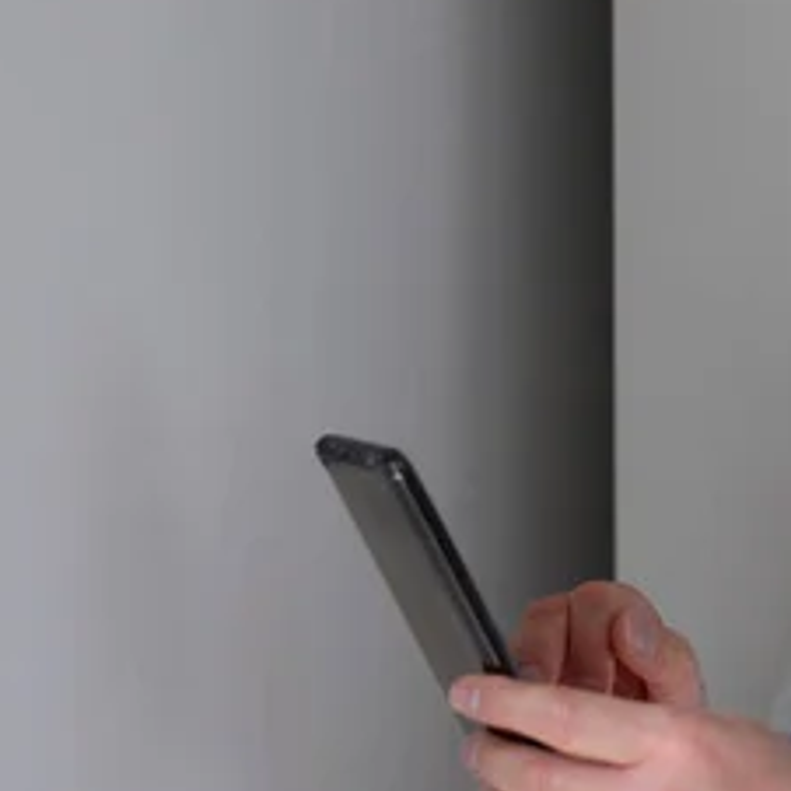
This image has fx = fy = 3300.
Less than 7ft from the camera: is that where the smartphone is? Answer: yes
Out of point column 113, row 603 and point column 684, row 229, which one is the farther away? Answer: point column 684, row 229
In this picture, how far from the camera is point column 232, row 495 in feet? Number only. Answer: 4.2
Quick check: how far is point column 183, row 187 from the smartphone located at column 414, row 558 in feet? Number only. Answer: 0.5
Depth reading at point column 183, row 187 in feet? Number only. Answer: 4.1
